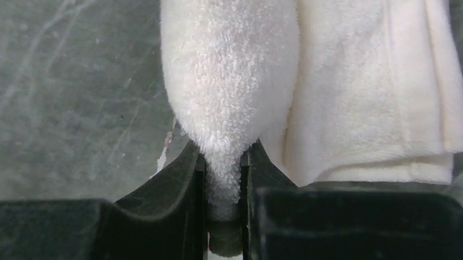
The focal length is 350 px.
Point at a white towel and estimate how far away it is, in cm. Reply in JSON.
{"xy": [309, 60], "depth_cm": 16.4}
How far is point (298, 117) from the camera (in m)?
0.165
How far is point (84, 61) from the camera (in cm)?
26.1
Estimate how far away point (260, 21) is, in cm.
12.9
